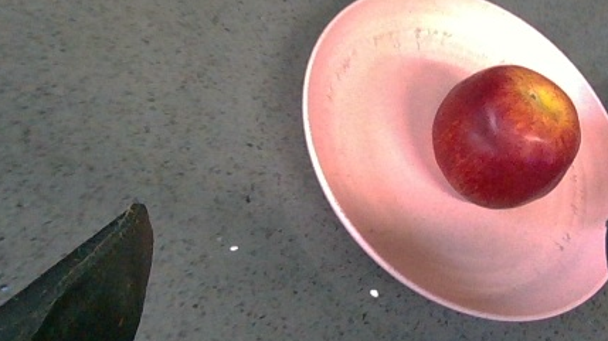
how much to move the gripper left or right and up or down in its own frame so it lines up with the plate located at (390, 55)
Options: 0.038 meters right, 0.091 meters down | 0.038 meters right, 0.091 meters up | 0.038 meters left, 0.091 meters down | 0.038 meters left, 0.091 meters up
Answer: 0.038 meters right, 0.091 meters down
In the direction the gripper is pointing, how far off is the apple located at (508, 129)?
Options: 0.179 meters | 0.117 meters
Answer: 0.179 meters
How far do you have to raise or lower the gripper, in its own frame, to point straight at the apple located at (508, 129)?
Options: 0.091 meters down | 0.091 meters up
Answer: 0.091 meters down
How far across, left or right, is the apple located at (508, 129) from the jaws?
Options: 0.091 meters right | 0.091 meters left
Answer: 0.091 meters right
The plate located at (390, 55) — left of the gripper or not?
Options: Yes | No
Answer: No
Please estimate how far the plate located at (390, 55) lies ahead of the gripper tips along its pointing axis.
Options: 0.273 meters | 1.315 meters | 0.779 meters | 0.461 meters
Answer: 0.273 meters
